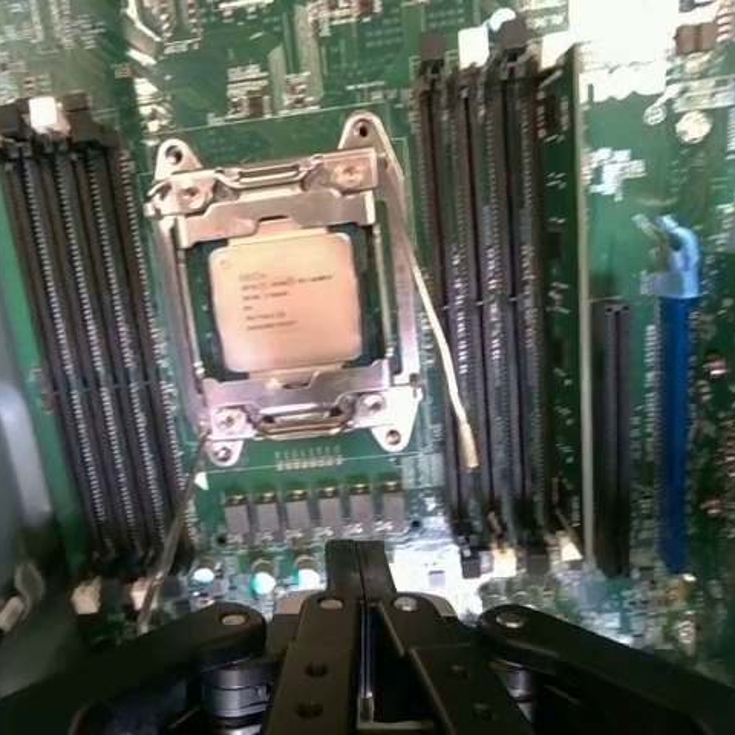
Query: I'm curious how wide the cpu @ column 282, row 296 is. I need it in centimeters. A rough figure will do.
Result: Somewhere near 4 cm.
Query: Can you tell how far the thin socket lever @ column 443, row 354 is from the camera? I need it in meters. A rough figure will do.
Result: Close to 0.19 m.
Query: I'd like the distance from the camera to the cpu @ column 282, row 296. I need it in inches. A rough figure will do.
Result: 7 in.
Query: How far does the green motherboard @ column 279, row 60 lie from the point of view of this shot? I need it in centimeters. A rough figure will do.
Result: About 17 cm from the camera.
